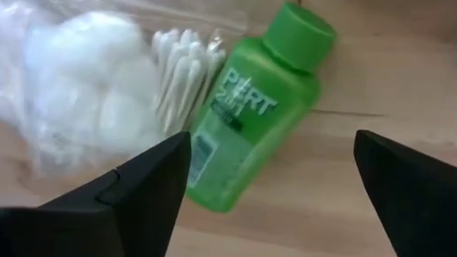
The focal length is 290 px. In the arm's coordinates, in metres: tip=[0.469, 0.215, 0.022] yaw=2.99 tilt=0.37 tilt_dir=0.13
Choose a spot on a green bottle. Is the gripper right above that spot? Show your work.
Green bottle: at (253, 112)
Going straight down, the gripper lands at: (282, 145)
Error right in the image ~ -0.011 m
Error up in the image ~ 0.012 m
Image right, in the arm's axes = (cos(yaw), sin(yaw)) = (cos(2.99), sin(2.99)) = (-0.989, 0.151)
Image up, in the arm's axes = (-sin(yaw), cos(yaw)) = (-0.151, -0.989)
Move = error right * image right + error up * image up = -0.011 * (-0.989, 0.151) + 0.012 * (-0.151, -0.989) = (0.009, -0.014) m
Goal = tip + move = (0.469, 0.215) + (0.009, -0.014) = (0.478, 0.201) m
Distance to move = sqrt(0.009**2 + (-0.014)**2) = 0.017 m
Lined up (within 0.02 m)? 0.017 < 0.02, so yes
